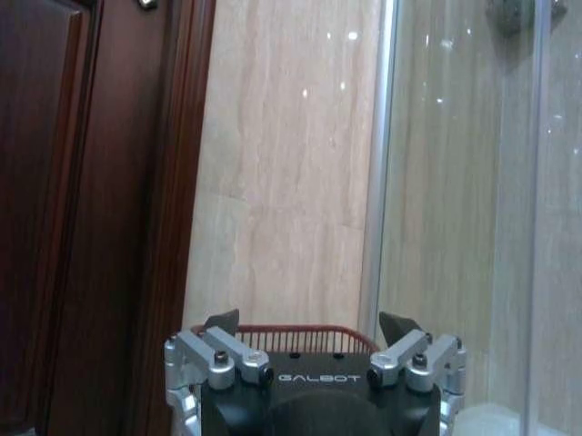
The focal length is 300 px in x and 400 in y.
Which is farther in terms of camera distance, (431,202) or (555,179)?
(431,202)

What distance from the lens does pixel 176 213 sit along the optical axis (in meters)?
0.564

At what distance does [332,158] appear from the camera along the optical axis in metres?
0.811

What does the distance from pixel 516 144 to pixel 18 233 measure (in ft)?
3.197

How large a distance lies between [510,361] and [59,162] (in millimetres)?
920

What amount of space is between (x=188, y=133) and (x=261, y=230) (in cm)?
22.2

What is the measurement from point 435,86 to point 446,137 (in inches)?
4.72

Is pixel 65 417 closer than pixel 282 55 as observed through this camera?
Yes

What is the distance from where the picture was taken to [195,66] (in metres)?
0.589

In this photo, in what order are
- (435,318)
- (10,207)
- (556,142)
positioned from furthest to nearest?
(435,318) → (556,142) → (10,207)

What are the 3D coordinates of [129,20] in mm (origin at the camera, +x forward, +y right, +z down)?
(630, -360, -324)

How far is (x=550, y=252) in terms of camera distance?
553 mm

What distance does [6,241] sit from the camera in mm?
522

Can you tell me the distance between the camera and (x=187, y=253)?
0.571 meters

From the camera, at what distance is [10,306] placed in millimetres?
525

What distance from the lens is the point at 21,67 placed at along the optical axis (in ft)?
1.757

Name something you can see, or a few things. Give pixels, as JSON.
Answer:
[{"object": "dark red round wire hamper", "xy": [283, 332]}]

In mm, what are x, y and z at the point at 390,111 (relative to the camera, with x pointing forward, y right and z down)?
(891, 281, -249)
